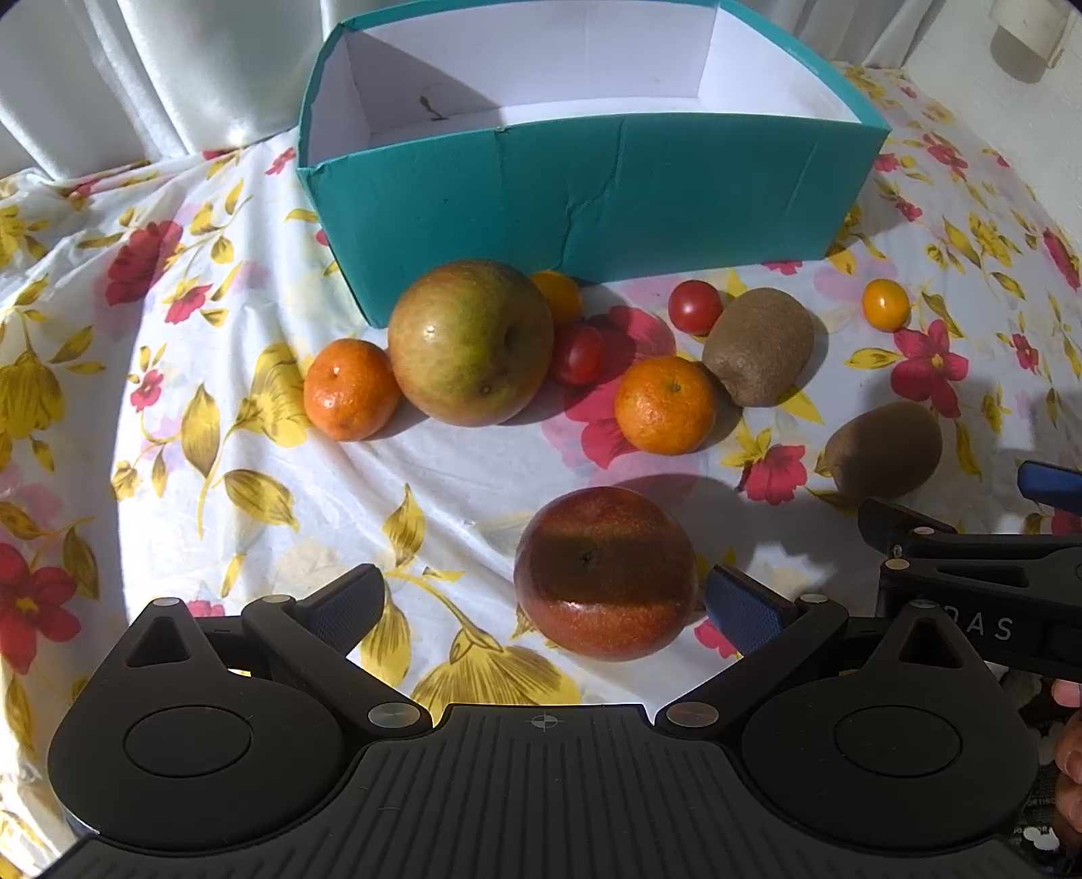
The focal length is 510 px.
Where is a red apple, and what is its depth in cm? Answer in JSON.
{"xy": [604, 572], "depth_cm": 16.1}
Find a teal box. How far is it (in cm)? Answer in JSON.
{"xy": [596, 197], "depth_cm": 20.5}
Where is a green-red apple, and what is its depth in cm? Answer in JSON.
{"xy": [471, 342], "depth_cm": 18.3}
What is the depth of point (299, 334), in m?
0.258
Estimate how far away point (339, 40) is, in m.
0.234
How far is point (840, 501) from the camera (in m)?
0.219
